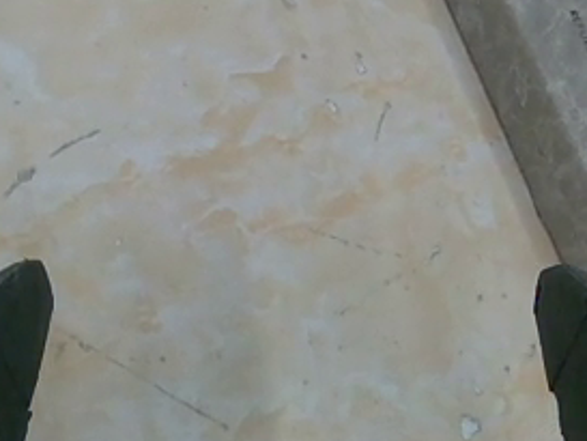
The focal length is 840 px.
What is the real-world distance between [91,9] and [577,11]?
0.20 meters

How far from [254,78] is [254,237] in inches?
2.48

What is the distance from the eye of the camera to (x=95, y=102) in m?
0.28

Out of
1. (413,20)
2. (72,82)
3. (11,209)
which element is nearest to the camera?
(11,209)

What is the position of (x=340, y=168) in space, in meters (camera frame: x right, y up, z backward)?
(0.018, 0.020, -0.318)

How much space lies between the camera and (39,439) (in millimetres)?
246

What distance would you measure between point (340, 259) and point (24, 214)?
11.1 centimetres

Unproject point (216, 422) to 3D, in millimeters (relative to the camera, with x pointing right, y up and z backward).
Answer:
(-24, -63, -268)

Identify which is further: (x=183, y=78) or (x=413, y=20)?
(x=413, y=20)

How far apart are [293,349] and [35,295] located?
0.15 m

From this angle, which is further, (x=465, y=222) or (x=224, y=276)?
(x=465, y=222)

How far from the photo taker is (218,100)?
1.002 ft

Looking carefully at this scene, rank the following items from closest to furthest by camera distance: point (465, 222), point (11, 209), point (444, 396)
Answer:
point (11, 209) < point (444, 396) < point (465, 222)

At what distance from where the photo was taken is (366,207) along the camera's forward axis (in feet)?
1.04

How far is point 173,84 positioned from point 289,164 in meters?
0.05

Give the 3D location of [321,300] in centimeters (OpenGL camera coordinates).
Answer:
(1.0, -2.8, -29.7)

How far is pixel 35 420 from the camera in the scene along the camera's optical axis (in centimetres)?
24.7

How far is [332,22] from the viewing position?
1.111 feet

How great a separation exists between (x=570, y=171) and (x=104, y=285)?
0.18m

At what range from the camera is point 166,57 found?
0.30 meters

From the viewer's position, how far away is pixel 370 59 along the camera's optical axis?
1.117 ft

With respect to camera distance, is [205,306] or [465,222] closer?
[205,306]

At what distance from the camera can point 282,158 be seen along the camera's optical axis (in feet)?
1.01
